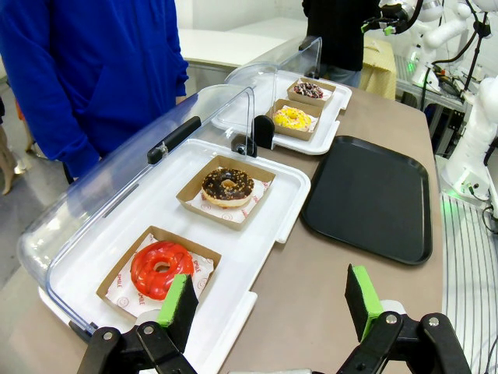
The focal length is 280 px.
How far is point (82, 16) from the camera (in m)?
0.386
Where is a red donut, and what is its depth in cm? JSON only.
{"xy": [151, 282], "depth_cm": 35.3}
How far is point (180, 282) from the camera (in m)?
0.124
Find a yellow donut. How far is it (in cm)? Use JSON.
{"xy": [294, 118], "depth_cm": 68.4}
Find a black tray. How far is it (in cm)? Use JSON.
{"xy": [367, 202], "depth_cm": 53.0}
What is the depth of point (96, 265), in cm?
39.9
